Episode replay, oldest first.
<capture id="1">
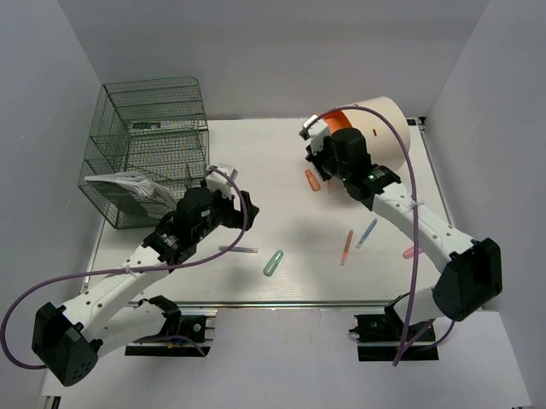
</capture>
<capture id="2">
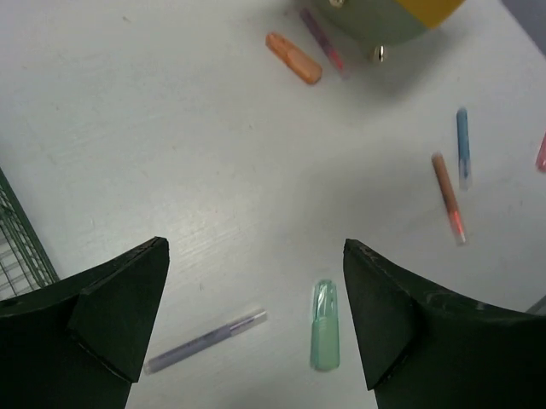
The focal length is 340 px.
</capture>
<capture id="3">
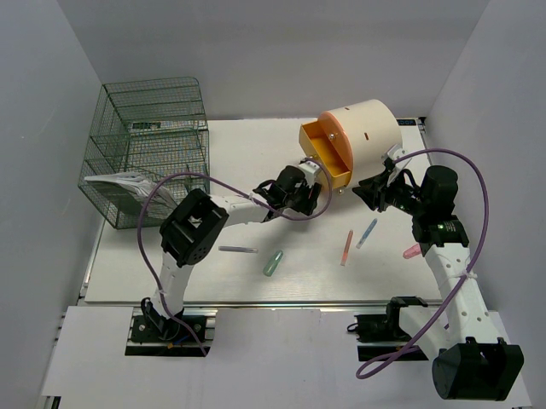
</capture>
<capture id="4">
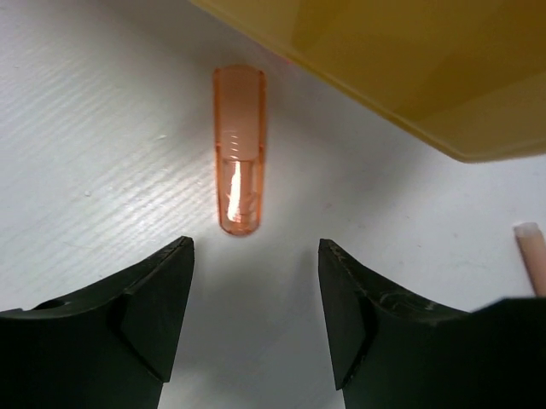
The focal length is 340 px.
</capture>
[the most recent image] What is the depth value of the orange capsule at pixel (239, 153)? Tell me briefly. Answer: Estimated at 16.8 centimeters.
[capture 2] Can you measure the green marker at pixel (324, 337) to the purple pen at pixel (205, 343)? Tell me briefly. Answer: That's roughly 11.5 centimeters.
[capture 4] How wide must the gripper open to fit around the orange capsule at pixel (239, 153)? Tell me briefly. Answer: Around 2.6 centimeters across.
